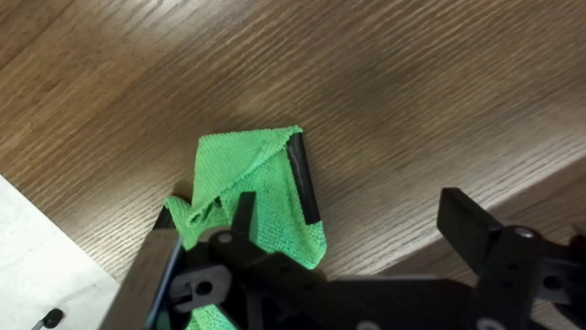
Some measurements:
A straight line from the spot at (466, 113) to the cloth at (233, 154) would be 5 inches long.
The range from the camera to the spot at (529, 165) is 7 inches.
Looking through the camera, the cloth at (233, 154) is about 7 inches away.
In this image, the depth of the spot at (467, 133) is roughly 7 inches.
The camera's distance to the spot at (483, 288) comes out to 4 inches.
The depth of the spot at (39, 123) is 7 inches.
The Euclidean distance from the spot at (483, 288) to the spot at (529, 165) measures 5 inches.
